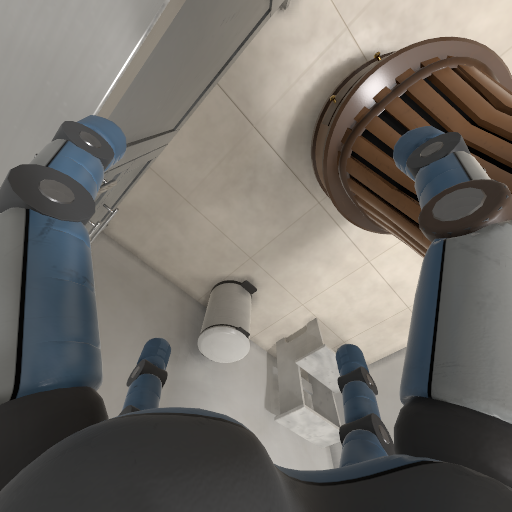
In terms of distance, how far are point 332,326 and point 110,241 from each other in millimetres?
1382

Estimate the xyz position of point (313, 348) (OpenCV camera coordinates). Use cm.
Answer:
(32.6, 52.5, 145.5)

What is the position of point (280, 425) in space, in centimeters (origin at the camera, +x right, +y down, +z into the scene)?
(13.8, 95.2, 144.2)

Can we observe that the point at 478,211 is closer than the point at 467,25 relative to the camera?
Yes

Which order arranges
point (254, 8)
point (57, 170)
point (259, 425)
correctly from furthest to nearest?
1. point (259, 425)
2. point (254, 8)
3. point (57, 170)

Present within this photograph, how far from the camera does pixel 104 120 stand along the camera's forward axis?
0.121 meters

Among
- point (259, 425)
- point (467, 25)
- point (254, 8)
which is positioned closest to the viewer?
point (254, 8)

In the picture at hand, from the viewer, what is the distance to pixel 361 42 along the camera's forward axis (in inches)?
35.93

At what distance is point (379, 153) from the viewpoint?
0.738m

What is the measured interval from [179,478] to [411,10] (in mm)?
1311

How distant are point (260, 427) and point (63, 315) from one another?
1.540m

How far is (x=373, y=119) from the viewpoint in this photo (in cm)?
75.4

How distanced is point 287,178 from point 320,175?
173 millimetres

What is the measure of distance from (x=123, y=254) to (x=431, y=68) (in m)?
1.417

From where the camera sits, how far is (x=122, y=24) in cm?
20.5

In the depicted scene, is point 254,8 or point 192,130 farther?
point 192,130

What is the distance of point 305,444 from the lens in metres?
1.502

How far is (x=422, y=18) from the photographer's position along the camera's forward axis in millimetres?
877

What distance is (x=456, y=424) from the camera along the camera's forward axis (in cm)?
4.4

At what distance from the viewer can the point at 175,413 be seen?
0.035 m

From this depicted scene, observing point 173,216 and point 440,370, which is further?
point 173,216

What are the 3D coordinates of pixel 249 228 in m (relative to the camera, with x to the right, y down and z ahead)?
(-0.033, -0.139, 1.295)

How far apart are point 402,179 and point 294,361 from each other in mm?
1159
